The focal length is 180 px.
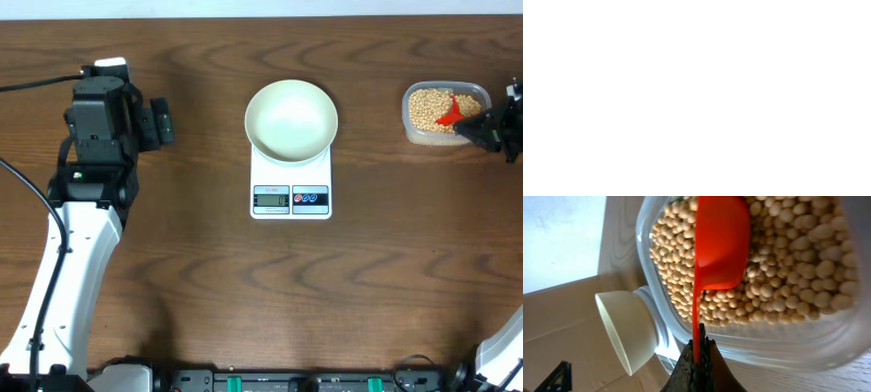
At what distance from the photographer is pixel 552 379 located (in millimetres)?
430

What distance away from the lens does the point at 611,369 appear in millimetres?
1005

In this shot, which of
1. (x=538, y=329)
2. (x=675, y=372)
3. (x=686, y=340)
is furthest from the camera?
(x=538, y=329)

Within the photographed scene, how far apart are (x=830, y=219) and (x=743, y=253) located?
41 mm

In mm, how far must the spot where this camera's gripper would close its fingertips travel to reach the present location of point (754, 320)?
45

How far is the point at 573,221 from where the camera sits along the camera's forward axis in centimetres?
46.5

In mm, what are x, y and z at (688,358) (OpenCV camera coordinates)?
(-3, 27, 74)

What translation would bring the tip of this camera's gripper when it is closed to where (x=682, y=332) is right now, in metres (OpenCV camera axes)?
(-0.012, 0.000, 0.062)

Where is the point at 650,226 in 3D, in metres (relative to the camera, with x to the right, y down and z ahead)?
(-0.037, -0.054, 0.144)

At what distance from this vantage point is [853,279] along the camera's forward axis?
0.215ft

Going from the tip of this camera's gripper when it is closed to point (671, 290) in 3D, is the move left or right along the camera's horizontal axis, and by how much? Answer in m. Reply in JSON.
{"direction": "left", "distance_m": 0.022}

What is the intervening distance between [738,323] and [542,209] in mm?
503

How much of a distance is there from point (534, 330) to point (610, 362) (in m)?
0.401

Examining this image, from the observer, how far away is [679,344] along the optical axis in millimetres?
319

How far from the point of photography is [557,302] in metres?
0.923

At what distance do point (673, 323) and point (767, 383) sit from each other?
12.7cm

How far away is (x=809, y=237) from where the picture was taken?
0.078 meters

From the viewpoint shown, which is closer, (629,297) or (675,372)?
(675,372)

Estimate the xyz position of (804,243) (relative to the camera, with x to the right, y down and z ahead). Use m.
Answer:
(0.051, -0.023, 0.081)

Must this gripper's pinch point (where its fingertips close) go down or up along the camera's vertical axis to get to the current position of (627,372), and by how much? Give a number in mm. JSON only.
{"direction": "down", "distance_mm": 122}

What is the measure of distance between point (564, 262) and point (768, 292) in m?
0.822

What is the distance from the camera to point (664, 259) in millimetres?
155

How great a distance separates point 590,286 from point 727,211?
43.52 inches

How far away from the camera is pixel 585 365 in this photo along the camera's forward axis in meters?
0.946

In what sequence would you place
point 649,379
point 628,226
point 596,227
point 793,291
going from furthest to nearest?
1. point 649,379
2. point 596,227
3. point 628,226
4. point 793,291

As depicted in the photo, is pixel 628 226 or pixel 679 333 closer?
pixel 679 333

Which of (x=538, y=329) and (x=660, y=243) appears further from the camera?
(x=538, y=329)
